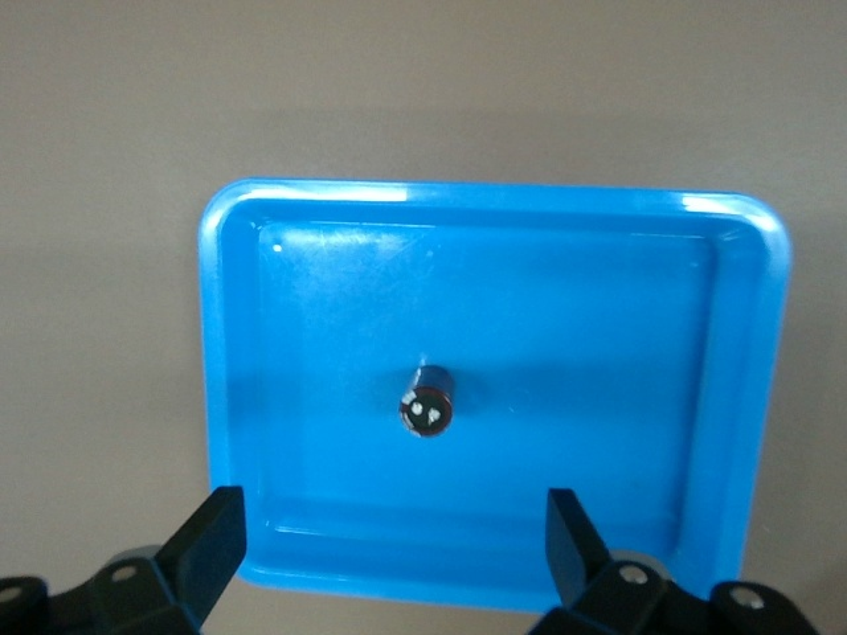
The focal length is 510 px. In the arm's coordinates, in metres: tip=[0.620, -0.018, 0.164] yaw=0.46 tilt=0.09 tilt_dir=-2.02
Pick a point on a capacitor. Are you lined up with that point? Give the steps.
Capacitor: at (426, 400)
Where the gripper would land: (424, 406)
Offset right in the picture ≈ 0.001 m
Offset up in the picture ≈ 0.004 m
Picture right, in the arm's axes = (cos(yaw), sin(yaw)) = (cos(0.46), sin(0.46)) = (0.896, 0.444)
Picture up, in the arm's axes = (-sin(yaw), cos(yaw)) = (-0.444, 0.896)
Move = offset right * picture right + offset up * picture up = 0.001 * (0.896, 0.444) + 0.004 * (-0.444, 0.896) = (-0.001, 0.004) m
New position = tip + move = (0.620, -0.018) + (-0.001, 0.004) = (0.619, -0.014) m
Distance to move = sqrt((-0.001)^2 + 0.004^2) = 0.004 m
Lined up (within 0.02 m)? 0.004 < 0.02, so yes
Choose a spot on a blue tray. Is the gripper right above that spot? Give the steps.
Blue tray: at (232, 397)
Where the gripper would land: (424, 406)
Offset right in the picture ≈ -0.123 m
Offset up in the picture ≈ -0.004 m
Picture right, in the arm's axes = (cos(yaw), sin(yaw)) = (cos(0.46), sin(0.46)) = (0.896, 0.444)
Picture up, in the arm's axes = (-sin(yaw), cos(yaw)) = (-0.444, 0.896)
Move = offset right * picture right + offset up * picture up = -0.123 * (0.896, 0.444) + (-0.004) * (-0.444, 0.896) = (-0.108, -0.058) m
New position = tip + move = (0.620, -0.018) + (-0.108, -0.058) = (0.512, -0.076) m
Distance to move = sqrt((-0.108)^2 + (-0.058)^2) = 0.123 m
Lined up (within 0.02 m)? 0.123 >= 0.02, so no
